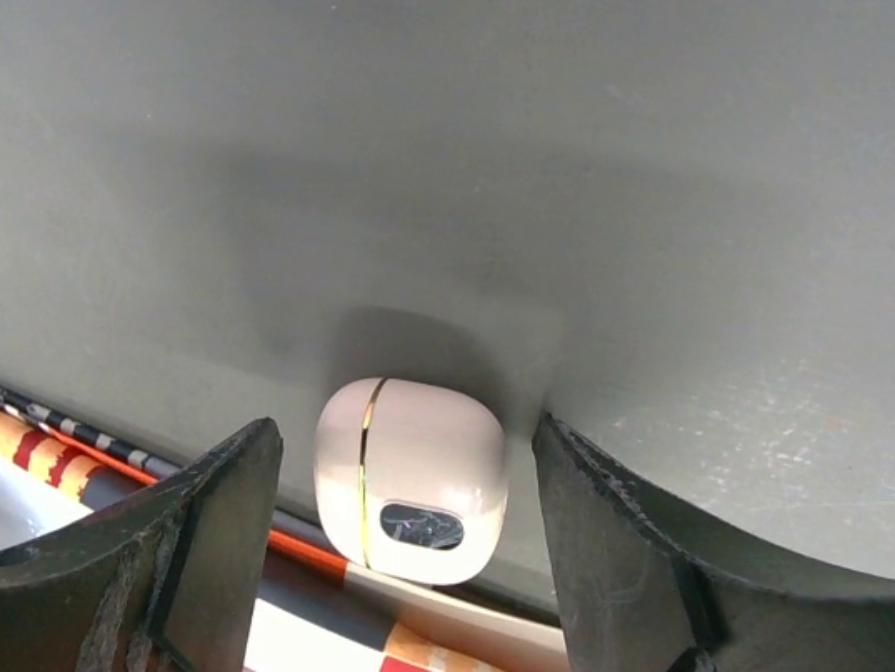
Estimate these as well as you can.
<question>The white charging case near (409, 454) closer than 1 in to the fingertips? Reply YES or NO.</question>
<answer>YES</answer>
